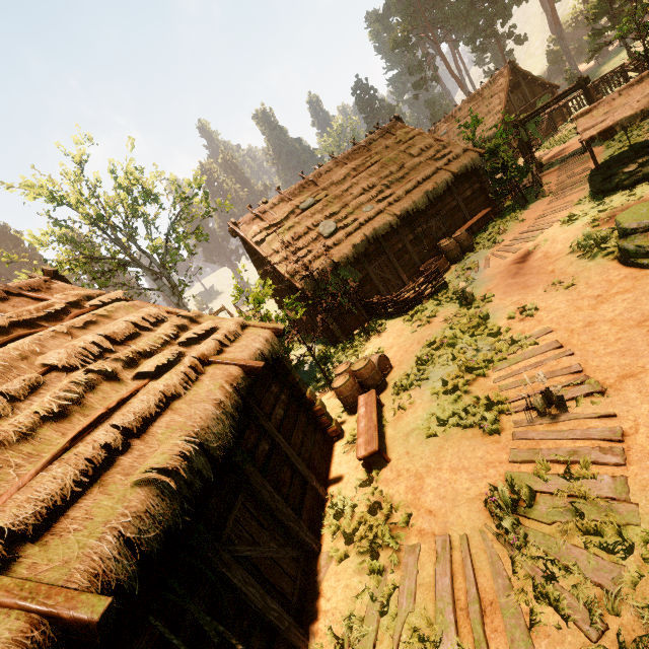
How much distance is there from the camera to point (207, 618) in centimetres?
363

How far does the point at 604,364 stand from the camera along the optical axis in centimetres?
596

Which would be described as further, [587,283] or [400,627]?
[587,283]

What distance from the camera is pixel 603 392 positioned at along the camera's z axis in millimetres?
5418

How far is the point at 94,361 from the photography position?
225 inches

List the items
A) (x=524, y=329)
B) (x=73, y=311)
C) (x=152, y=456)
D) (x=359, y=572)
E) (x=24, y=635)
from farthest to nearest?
(x=524, y=329) > (x=73, y=311) > (x=359, y=572) > (x=152, y=456) > (x=24, y=635)

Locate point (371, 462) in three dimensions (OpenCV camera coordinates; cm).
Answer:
(105, 307, 720)

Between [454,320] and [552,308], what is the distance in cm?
284

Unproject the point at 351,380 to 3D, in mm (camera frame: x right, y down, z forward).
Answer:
(762, 1596, 9203)

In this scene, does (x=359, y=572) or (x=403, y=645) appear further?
(x=359, y=572)

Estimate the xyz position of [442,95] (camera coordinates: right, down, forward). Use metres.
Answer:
(25.10, -48.58, 68.94)

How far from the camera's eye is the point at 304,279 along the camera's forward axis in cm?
1474

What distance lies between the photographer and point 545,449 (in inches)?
201

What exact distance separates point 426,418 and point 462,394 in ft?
3.13

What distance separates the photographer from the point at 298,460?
270 inches

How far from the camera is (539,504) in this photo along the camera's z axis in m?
4.50

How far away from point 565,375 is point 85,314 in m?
9.75

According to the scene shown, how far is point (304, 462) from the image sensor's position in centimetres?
717

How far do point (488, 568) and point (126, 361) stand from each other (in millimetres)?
6349

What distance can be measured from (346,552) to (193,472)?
3.14 meters

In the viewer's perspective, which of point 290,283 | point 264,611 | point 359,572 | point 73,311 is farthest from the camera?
point 290,283

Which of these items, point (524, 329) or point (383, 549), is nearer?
point (383, 549)

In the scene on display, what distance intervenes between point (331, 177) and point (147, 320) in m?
14.4
